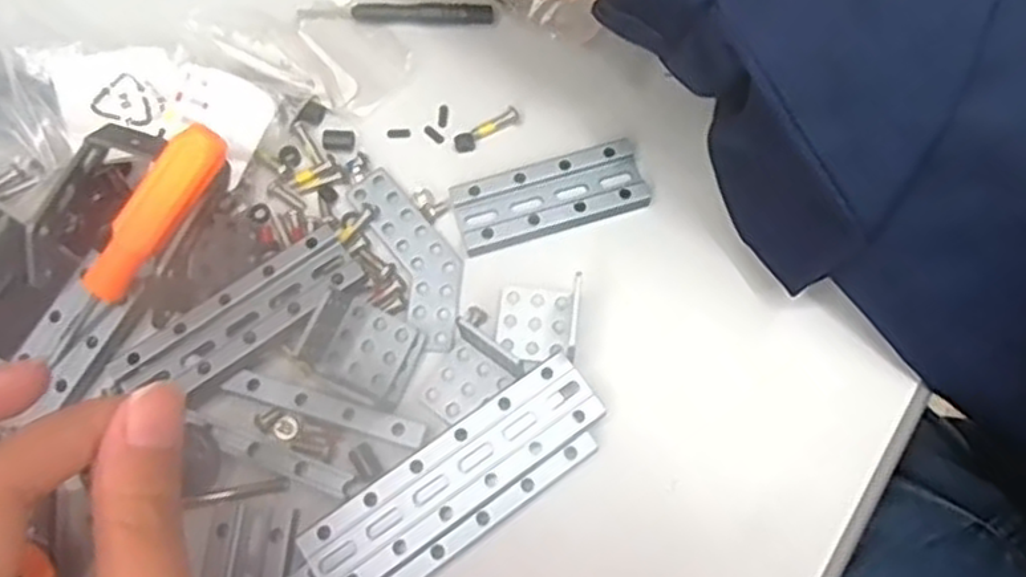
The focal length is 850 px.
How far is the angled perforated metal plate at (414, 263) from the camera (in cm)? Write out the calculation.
Opposite edges: (364, 177), (452, 346)
True size parallel to the image plane ≈ 6.4 cm
Apparent size = √((452 - 364)² + (346 - 177)²) = 191 px
Distance = focal length × true size / apparent size = 850 × 6.4 / 191 = 28.5 cm
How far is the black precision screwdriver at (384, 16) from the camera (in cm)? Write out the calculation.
Opposite edges: (297, 13), (495, 13)
True size parallel to the image plane ≈ 7.3 cm
Apparent size = 495 - 297 = 198 px
Distance = focal length × true size / apparent size = 850 × 7.3 / 198 = 31.3 cm
